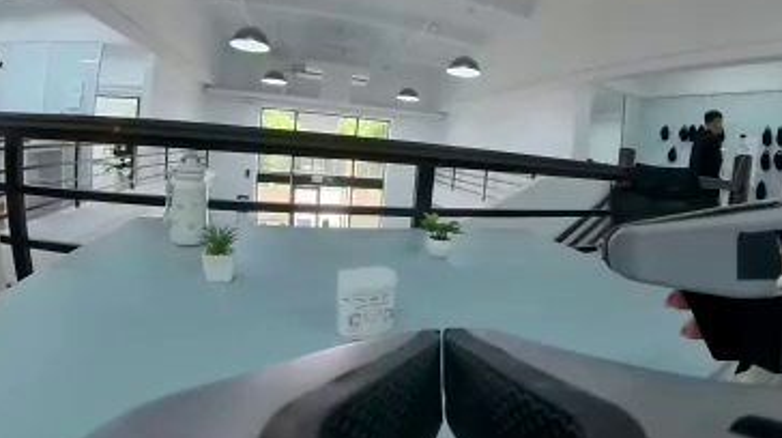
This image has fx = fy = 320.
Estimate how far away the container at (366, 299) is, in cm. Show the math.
True size ≈ 6.8 cm
Edges: (338, 303), (394, 303)
Size in the image = 394 - 338 = 56 px
Depth = focal length * true size / size in the image = 320 * 6.8 / 56 = 38.9 cm
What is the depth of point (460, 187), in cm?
680.3
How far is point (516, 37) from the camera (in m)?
5.313
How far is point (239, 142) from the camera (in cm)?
85.0
